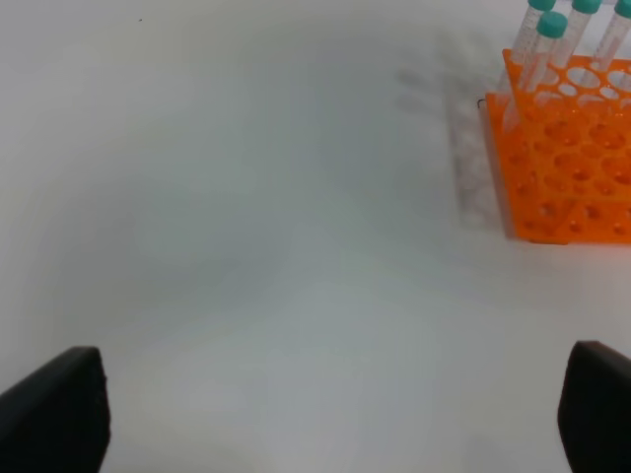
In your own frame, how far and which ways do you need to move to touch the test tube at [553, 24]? right 17.7cm, then up 4.7cm, then forward 38.7cm
